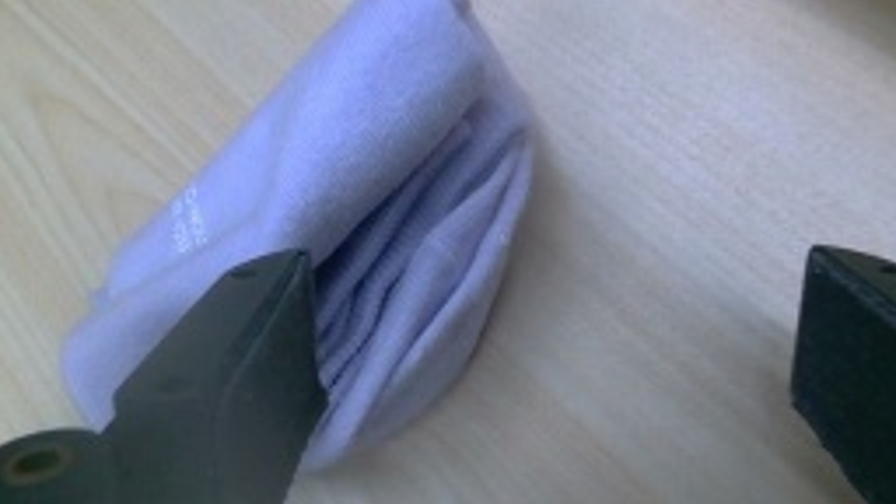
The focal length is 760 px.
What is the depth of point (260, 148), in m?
0.126
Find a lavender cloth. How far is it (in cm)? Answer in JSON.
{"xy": [369, 173], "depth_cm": 11.4}
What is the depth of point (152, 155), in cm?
17.9
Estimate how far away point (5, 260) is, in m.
0.187
